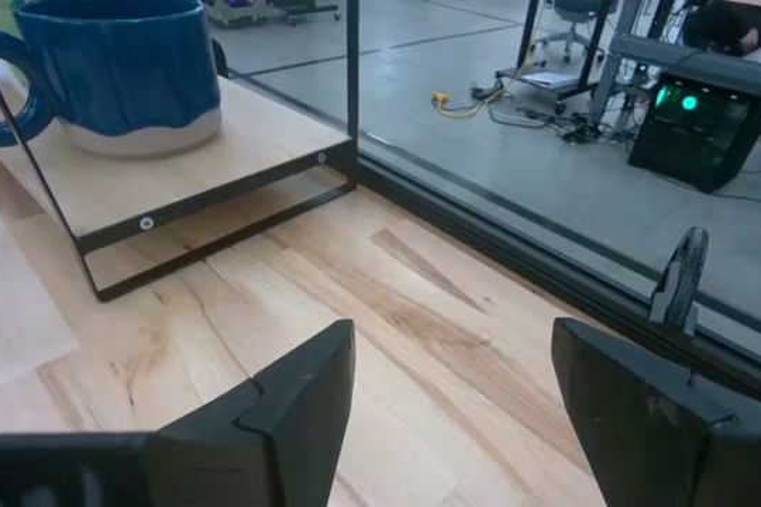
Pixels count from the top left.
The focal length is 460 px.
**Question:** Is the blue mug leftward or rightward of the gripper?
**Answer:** left

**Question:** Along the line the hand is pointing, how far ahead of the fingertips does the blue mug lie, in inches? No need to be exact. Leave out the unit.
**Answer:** 8

